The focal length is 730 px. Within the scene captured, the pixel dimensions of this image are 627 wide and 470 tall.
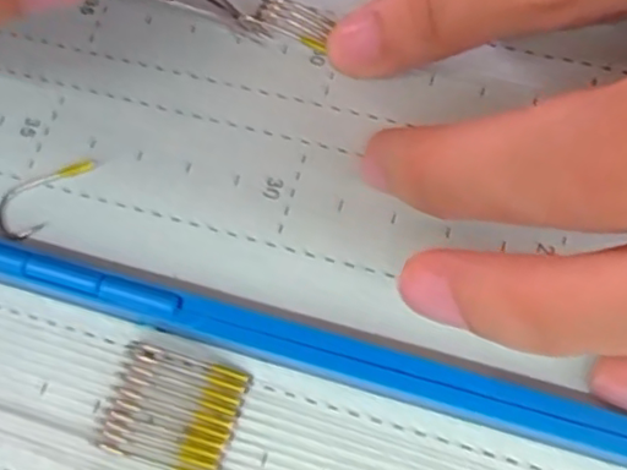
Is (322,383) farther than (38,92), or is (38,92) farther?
(38,92)

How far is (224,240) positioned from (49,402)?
41mm

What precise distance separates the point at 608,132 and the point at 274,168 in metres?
0.068

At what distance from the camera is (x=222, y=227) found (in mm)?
134

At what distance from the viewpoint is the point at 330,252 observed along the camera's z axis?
0.132m

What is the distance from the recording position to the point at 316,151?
0.139m

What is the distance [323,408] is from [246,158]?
0.049m

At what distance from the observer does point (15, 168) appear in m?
0.140

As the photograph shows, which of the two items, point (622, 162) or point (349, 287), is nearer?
point (622, 162)

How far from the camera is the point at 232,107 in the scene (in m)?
0.144

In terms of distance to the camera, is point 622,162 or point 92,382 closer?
point 622,162

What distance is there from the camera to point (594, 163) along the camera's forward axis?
0.279ft

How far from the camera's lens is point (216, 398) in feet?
0.400

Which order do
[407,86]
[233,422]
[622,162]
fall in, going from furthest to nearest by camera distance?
[407,86] → [233,422] → [622,162]

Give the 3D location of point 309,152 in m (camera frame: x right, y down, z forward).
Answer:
(-0.001, -0.016, 0.139)

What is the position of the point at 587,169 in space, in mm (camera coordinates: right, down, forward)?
(32, -8, 86)

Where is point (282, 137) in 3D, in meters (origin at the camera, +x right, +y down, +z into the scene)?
(-0.006, -0.019, 0.140)

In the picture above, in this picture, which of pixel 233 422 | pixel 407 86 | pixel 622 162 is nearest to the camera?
pixel 622 162

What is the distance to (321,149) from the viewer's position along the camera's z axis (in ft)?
0.456

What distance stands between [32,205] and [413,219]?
0.072 meters

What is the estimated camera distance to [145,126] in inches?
5.61

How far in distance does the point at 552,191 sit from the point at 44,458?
0.090 m
